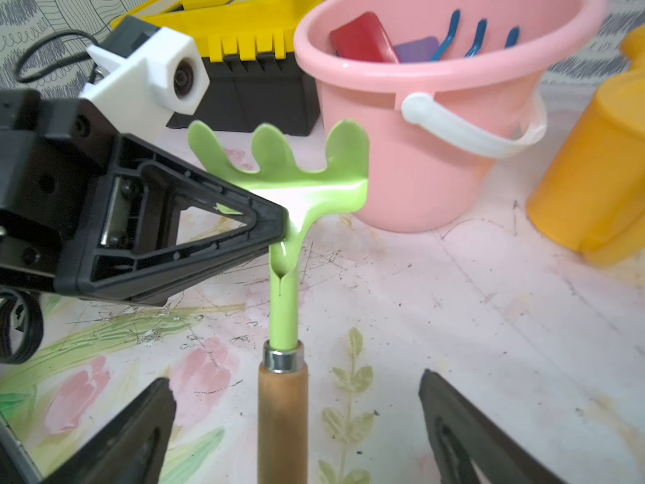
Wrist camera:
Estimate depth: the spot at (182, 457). 21 centimeters
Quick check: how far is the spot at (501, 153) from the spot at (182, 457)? 33 centimeters
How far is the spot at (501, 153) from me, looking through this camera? 20 centimeters
